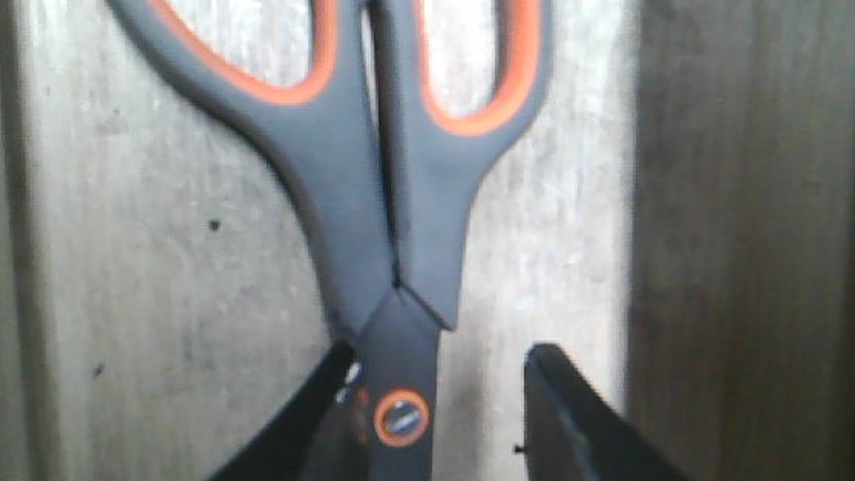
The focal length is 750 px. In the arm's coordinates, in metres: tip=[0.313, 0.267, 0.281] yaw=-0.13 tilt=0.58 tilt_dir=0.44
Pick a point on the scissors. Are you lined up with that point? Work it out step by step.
Scissors: at (383, 225)
Spot straight below the gripper: (404, 360)
Error right in the image ~ -0.003 m
Error up in the image ~ 0.026 m
Image right, in the arm's axes = (cos(yaw), sin(yaw)) = (cos(-0.13), sin(-0.13)) = (0.992, -0.130)
Image up, in the arm's axes = (-sin(yaw), cos(yaw)) = (0.130, 0.992)
Move = error right * image right + error up * image up = -0.003 * (0.992, -0.130) + 0.026 * (0.130, 0.992) = (0.000, 0.026) m
Target = tip + move = (0.313, 0.267) + (0.000, 0.026) = (0.313, 0.293) m
Distance to move = sqrt(0.000**2 + 0.026**2) = 0.026 m
Lined up (within 0.02 m)? 0.026 >= 0.02, so no
